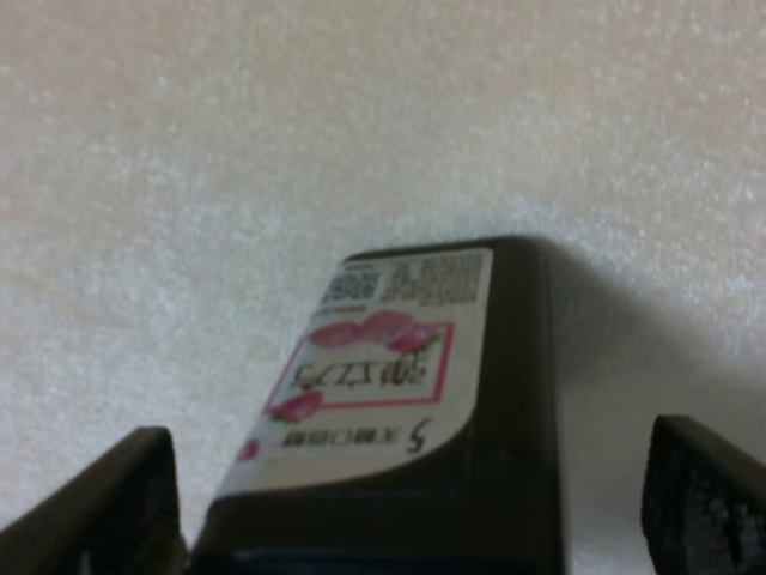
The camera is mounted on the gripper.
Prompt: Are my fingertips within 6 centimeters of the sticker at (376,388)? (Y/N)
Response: Y

